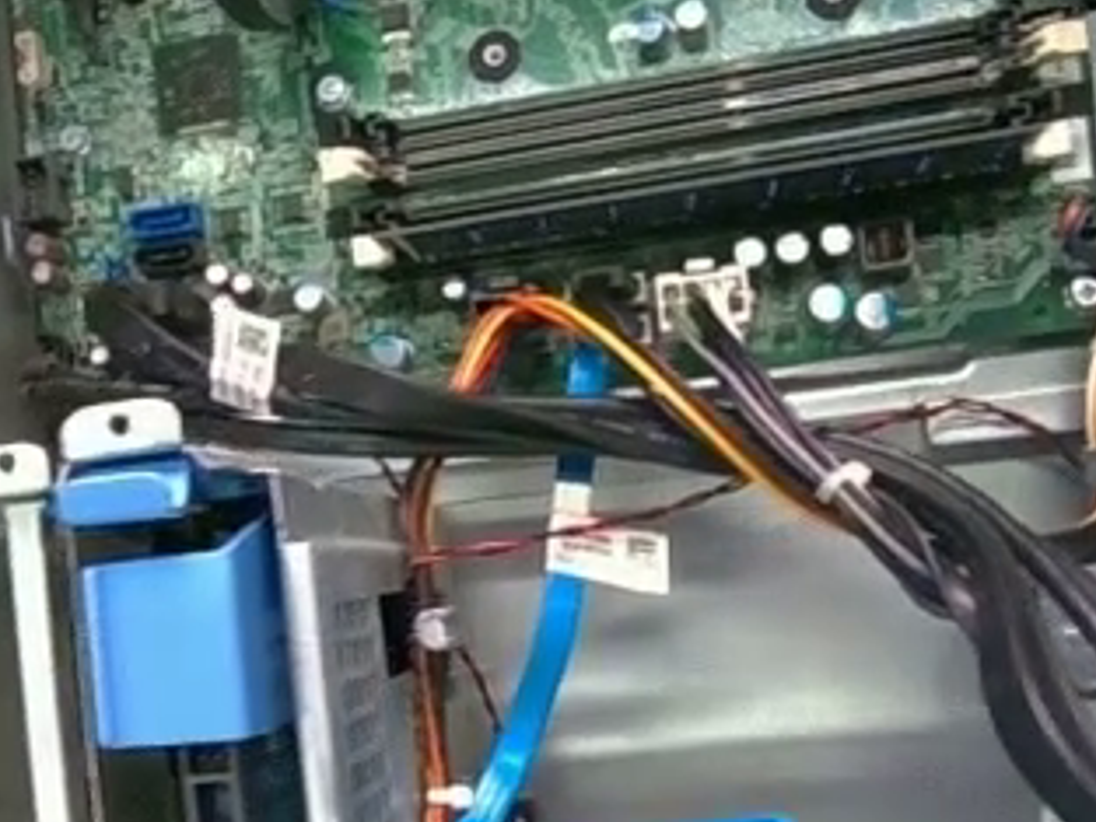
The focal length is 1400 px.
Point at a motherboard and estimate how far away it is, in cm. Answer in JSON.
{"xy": [414, 22], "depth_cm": 32.6}
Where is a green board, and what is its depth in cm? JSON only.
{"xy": [166, 103], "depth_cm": 34.1}
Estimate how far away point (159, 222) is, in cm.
33.5
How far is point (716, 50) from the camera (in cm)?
31.0
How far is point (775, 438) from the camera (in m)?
0.255
